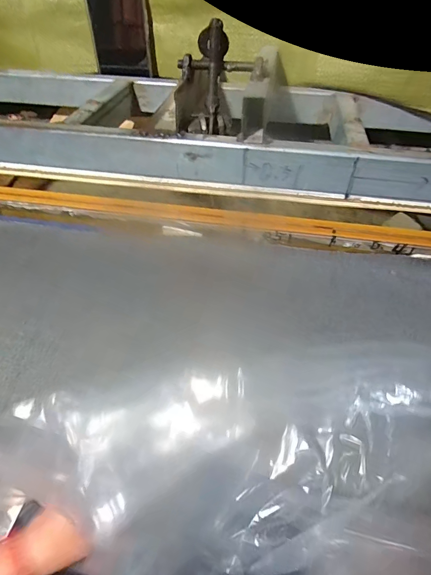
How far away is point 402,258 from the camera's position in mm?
402

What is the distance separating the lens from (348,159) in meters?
0.312

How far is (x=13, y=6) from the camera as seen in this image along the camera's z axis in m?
0.467

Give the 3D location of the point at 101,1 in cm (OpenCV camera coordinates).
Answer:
(-14.9, -37.3, 45.6)

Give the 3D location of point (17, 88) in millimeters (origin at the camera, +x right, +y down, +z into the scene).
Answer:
(-287, -289, 505)

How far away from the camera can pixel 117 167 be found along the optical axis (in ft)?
1.168

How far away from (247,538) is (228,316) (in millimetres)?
197

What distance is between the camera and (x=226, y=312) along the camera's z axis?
38.2 cm

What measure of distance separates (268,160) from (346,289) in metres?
0.169

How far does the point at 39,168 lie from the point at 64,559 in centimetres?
40.6

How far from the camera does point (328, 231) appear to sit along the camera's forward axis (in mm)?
390

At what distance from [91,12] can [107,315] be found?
1.337 ft

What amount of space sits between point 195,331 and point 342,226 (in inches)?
7.79

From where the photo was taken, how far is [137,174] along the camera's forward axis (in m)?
0.360

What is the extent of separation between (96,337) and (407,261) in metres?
0.359

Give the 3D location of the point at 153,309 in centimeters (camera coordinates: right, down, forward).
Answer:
(-7.0, 2.4, 38.9)

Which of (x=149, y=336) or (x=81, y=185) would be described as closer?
(x=149, y=336)

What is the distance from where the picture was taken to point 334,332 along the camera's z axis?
0.365m

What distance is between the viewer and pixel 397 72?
401 millimetres

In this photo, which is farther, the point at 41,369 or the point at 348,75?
the point at 348,75

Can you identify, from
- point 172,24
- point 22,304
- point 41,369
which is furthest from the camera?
point 172,24

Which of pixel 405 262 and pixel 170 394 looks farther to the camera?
pixel 405 262

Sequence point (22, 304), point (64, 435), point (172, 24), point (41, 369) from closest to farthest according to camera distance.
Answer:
point (64, 435), point (41, 369), point (22, 304), point (172, 24)
